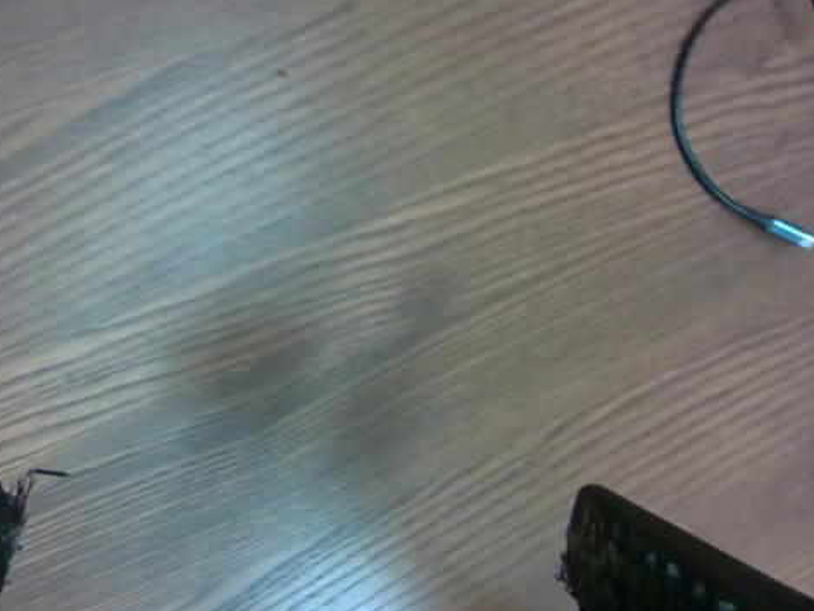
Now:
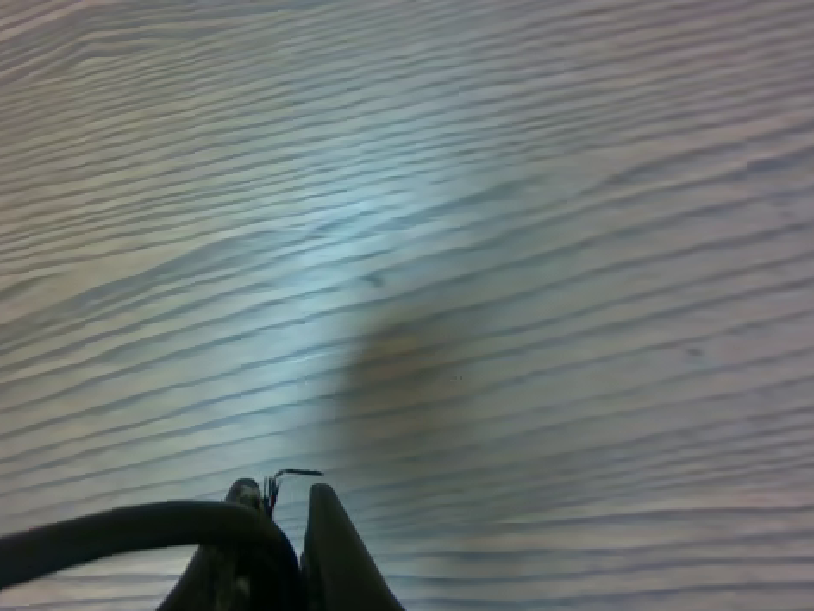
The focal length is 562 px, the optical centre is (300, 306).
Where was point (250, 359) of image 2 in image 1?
[211, 140]
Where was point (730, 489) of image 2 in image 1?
[502, 161]
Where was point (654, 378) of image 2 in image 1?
[451, 106]
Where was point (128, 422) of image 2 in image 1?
[132, 202]
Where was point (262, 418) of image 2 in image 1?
[227, 178]
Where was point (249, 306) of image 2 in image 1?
[202, 104]
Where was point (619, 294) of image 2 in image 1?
[423, 60]
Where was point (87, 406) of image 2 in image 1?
[98, 198]
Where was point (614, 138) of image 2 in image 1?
out of view
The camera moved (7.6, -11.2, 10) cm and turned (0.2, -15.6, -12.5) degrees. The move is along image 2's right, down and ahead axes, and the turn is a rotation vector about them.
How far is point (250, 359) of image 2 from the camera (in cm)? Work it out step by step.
In image 1: (211, 140)
Lens distortion: small
Without the rotation = (211, 140) rotated by (-0.2, 15.6, 12.5) degrees = (402, 143)
Shift in y = 143 - 359 = -216 px
Pixels from centre = 143 - 306 = -163 px
Depth = (focal length · move down - pixels from centre · move ahead) / shift = (562 · (-11.2) - (-163) · 10) / (-216) = (-6294.4 - (-1630)) / (-216) = -4664.4 / (-216) = 21.6 cm
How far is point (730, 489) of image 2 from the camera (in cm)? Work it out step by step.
In image 1: (502, 161)
Lens distortion: small
Without the rotation = (502, 161) rotated by (-0.2, 15.6, 12.5) degrees = (731, 213)
Shift in y = 213 - 489 = -276 px
Pixels from centre = 213 - 306 = -93 px
Depth = (focal length · move down - pixels from centre · move ahead) / shift = (562 · (-11.2) - (-93) · 10) / (-276) = (-6294.4 - (-930)) / (-276) = -5364.4 / (-276) = 19.4 cm
